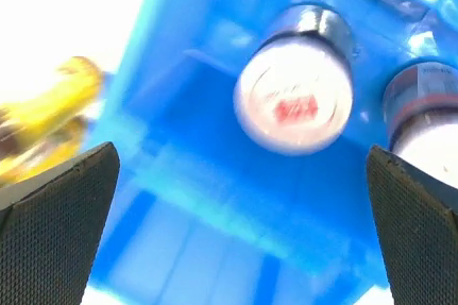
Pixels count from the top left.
Question: What is the separation between the fingertips and the cylinder near 294,87 in meters? Digits only.
Answer: 0.080

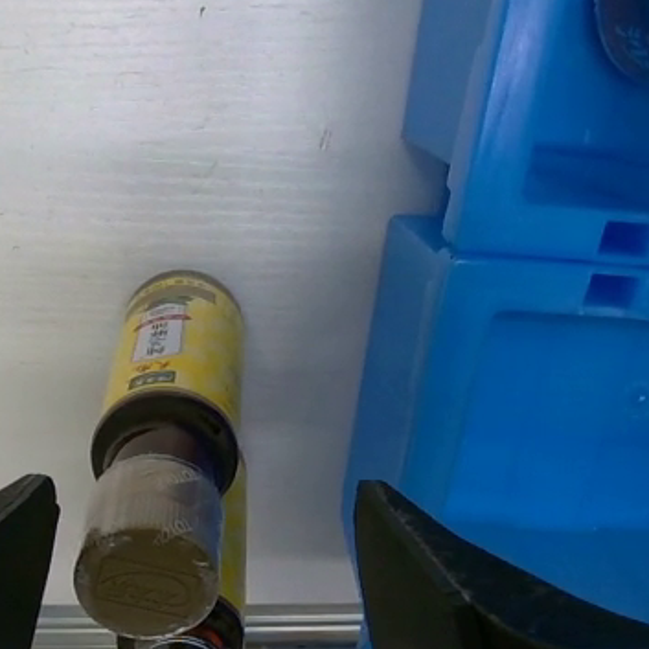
Question: What is the separation between the fingertips and the cylinder near 164,453 in meters? Digits only.
Answer: 0.014

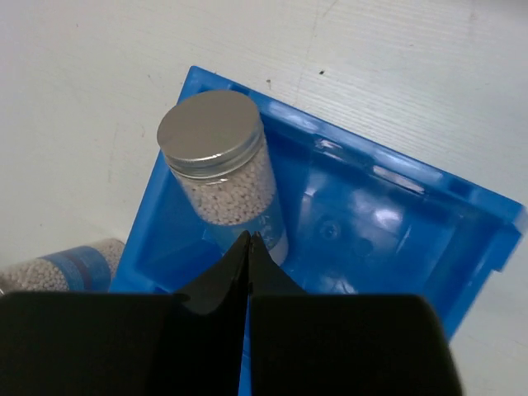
Question: What is the separation between the fingertips and the cylinder near 211,139 in meters? Digits only.
Answer: 0.055

